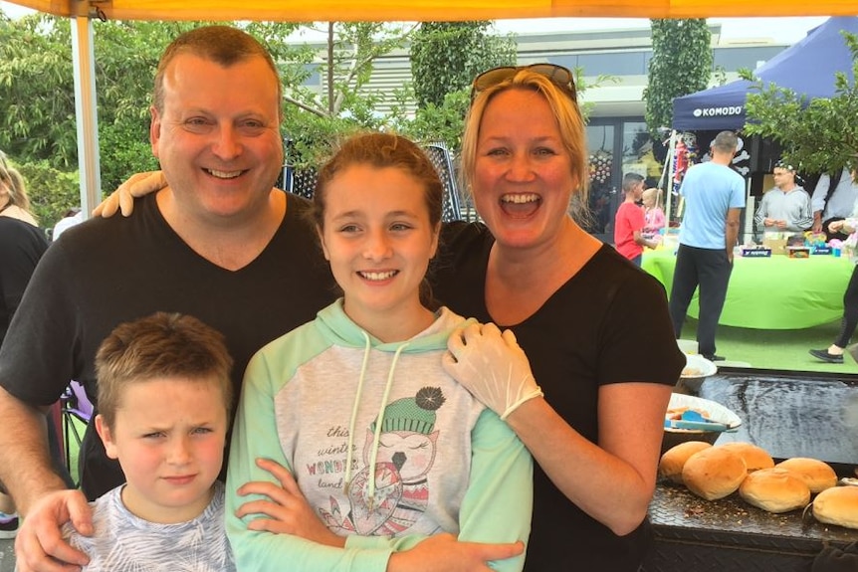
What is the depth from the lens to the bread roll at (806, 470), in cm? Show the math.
Edge pixels: (776, 465), (837, 482)
Physical size across the view ≈ 17.8 cm
Size in the image = √((837 − 776)² + (482 − 465)²) = 63 px
Focal length ≈ 680 px
Depth = focal length × physical size ÷ size in the image = 680 × 17.8 ÷ 63 = 192.1 cm
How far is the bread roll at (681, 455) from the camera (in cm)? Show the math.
Edge pixels: (696, 440), (664, 480)
Physical size across the view ≈ 15.2 cm
Size in the image = √((696 − 664)² + (480 − 440)²) = 51 px
Depth = focal length × physical size ÷ size in the image = 680 × 15.2 ÷ 51 = 202.7 cm
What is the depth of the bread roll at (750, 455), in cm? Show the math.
Edge pixels: (720, 445), (774, 465)
Physical size across the view ≈ 16.8 cm
Size in the image = √((774 − 720)² + (465 − 445)²) = 58 px
Depth = focal length × physical size ÷ size in the image = 680 × 16.8 ÷ 58 = 197.0 cm
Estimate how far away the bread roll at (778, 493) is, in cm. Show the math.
Edge pixels: (744, 479), (810, 501)
Physical size across the view ≈ 18.7 cm
Size in the image = √((810 − 744)² + (501 − 479)²) = 70 px
Depth = focal length × physical size ÷ size in the image = 680 × 18.7 ÷ 70 = 181.7 cm
